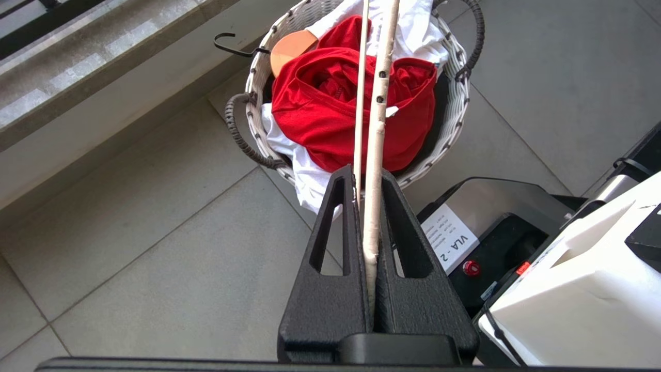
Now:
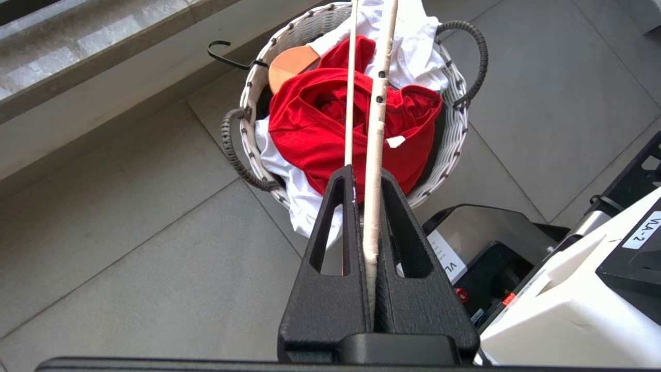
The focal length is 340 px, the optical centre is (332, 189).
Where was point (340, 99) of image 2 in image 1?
[334, 75]
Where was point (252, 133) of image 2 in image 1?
[259, 116]
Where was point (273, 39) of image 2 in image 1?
[274, 27]
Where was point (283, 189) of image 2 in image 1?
[289, 167]
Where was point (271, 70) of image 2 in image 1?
[272, 56]
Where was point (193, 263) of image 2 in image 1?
[219, 247]
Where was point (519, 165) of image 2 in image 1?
[542, 140]
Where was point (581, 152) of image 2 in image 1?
[612, 123]
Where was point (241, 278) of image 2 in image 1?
[263, 261]
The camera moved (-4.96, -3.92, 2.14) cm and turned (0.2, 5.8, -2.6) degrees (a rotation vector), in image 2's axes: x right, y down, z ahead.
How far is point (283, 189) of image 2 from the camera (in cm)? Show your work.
Same point in image 1: (289, 167)
Lens distortion: small
With the camera's turn undone = (289, 167) rotated by (-0.2, -5.8, 2.6) degrees = (255, 165)
Shift in x = 255 − 283 = -28 px
Pixels from centre = 255 − 332 = -77 px
Depth = (focal length × move right − pixels from centre × move ahead) / shift = (340 × (-4.96) − (-77) × 2.14) / (-28) = (-1686.4 − (-164.78)) / (-28) = -1521.62 / (-28) = 54.3 cm
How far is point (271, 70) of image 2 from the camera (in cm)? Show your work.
Same point in image 1: (272, 56)
Lens distortion: small
With the camera's turn undone = (272, 56) rotated by (-0.2, -5.8, 2.6) degrees = (242, 51)
Shift in x = 242 − 271 = -29 px
Pixels from centre = 242 − 332 = -90 px
Depth = (focal length × move right − pixels from centre × move ahead) / shift = (340 × (-4.96) − (-90) × 2.14) / (-29) = (-1686.4 − (-192.6)) / (-29) = -1493.8 / (-29) = 51.5 cm
